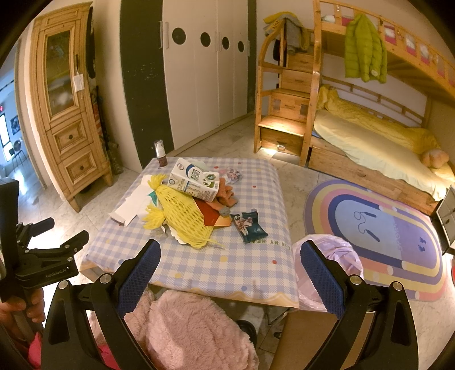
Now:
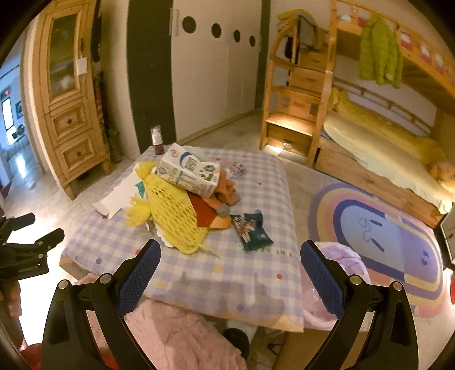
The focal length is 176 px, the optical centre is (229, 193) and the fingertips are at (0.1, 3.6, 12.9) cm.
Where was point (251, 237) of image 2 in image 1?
[249, 231]
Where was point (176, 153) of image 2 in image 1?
[182, 166]
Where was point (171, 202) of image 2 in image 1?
[182, 207]
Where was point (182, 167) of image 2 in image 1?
[189, 178]
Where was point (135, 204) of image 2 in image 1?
[150, 211]
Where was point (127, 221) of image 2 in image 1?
[144, 225]
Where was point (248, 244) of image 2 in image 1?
[246, 237]
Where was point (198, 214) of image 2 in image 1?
[204, 215]
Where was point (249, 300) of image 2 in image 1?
[250, 282]
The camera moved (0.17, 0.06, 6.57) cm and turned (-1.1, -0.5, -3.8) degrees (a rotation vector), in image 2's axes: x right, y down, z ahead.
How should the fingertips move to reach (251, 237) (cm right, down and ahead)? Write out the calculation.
Match in image 1: (249, 231)
Lens distortion: small
Without the rotation = (249, 231) rotated by (1.1, 0.5, 3.8) degrees = (248, 229)
Disparity in y = 229 − 237 = -8 px, too small to triangulate
Depth ≈ 28.2 cm
Right of the camera ≈ 3.6 cm
Down from the camera ≈ 7.2 cm
Offset = (right, down, depth) − fingertips = (3.6, 7.2, 28.2) − (0.1, 3.6, 12.9) = (3.5, 3.6, 15.3) cm
If I closed now, would that point be between the fingertips? no
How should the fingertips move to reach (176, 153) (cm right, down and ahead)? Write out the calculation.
Match in image 1: (182, 166)
Lens distortion: small
Without the rotation = (182, 166) rotated by (1.1, 0.5, 3.8) degrees = (185, 160)
Disparity in x = 185 − 176 = 9 px, too small to triangulate
Depth ≈ 30.3 cm
Right of the camera ≈ -9.6 cm
Down from the camera ≈ -7.2 cm
Offset = (right, down, depth) − fingertips = (-9.6, -7.2, 30.3) − (0.1, 3.6, 12.9) = (-9.7, -10.8, 17.4) cm
If I closed now, would that point be between the fingertips? no
